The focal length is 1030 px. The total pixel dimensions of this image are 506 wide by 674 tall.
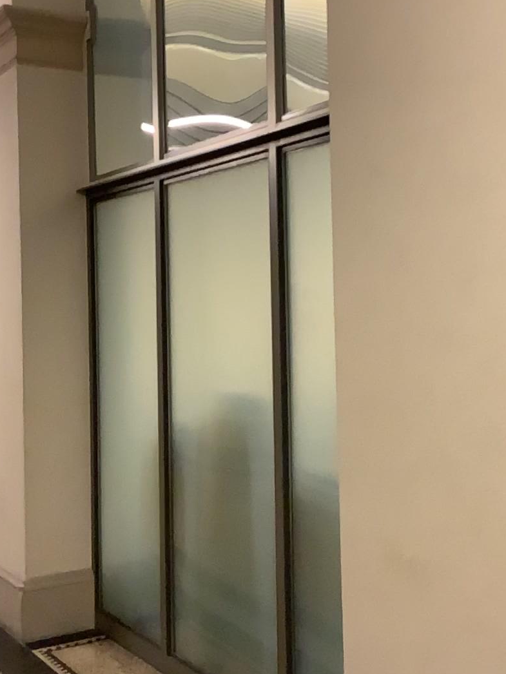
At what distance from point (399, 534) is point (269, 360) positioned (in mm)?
1251

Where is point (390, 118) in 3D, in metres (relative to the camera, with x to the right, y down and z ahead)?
(0.34, -0.54, 2.50)

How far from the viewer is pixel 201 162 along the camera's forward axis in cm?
416

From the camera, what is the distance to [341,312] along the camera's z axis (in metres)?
2.69

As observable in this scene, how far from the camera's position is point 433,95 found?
2.34m

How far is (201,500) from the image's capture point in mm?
4317

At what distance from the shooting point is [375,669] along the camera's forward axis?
2607 millimetres

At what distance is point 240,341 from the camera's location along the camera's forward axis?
155 inches

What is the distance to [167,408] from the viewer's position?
4475mm

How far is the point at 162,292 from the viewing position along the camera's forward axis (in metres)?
4.43

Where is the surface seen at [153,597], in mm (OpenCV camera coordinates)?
(-451, 1186, 4804)

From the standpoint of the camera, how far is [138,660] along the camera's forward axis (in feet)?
15.3

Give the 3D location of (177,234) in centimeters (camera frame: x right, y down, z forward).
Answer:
(-32, -44, 440)

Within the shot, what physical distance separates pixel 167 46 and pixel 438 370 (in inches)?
99.7
